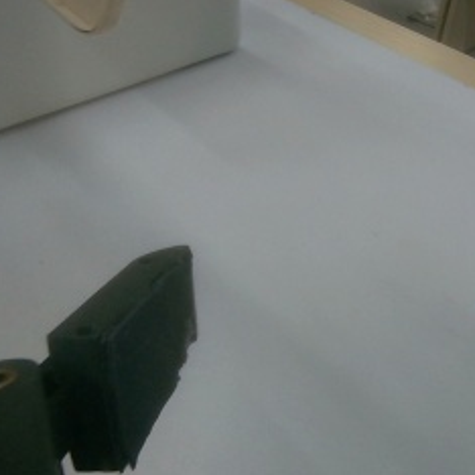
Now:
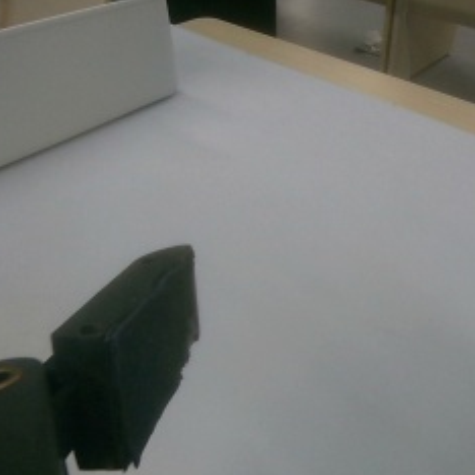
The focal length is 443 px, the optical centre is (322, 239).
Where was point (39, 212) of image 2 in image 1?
[91, 162]
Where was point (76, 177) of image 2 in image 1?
[129, 129]
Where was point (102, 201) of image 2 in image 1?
[155, 158]
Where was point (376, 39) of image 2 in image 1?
[431, 8]
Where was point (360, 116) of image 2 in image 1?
[428, 93]
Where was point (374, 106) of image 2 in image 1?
[443, 83]
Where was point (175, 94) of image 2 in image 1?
[235, 50]
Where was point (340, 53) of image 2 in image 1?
[392, 20]
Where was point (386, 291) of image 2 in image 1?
[449, 288]
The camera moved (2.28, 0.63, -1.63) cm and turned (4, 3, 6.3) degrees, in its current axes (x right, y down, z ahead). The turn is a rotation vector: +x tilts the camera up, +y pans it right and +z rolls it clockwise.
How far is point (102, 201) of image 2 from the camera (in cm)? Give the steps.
Match in image 1: (155, 158)
Lens distortion: small
Without the rotation = (155, 158) rotated by (-4, -3, -6.3) degrees = (123, 208)
Shift in x = 123 - 102 = 21 px
Pixels from centre = 123 - 322 = -199 px
Depth = (focal length × move right - pixels from centre × move ahead) / shift = (443 × 2.28 - (-199) × (-1.63)) / 21 = (1010.04 - 324.37) / 21 = 685.67 / 21 = 32.7 cm
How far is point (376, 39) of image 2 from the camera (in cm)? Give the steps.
Match in image 1: (431, 8)
Lens distortion: small
Without the rotation = (431, 8) rotated by (-4, -3, -6.3) degrees = (380, 39)
Shift in x = 380 - 376 = 4 px, too small to triangulate
Depth by eye ≈ 233.3 cm
